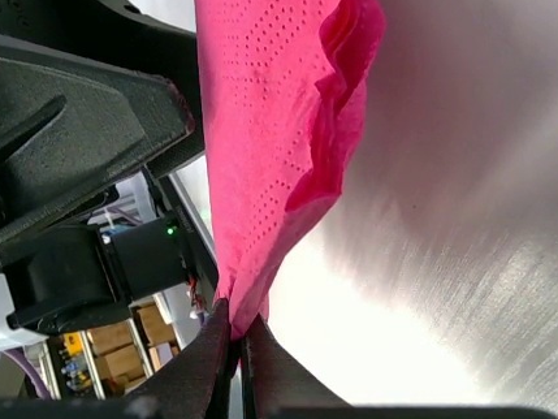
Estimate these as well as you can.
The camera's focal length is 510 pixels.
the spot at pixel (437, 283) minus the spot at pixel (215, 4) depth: 0.020 meters
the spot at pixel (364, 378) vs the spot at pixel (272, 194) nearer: the spot at pixel (272, 194)
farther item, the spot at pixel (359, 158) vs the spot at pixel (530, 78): the spot at pixel (359, 158)
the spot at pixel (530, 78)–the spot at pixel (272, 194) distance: 0.052 meters
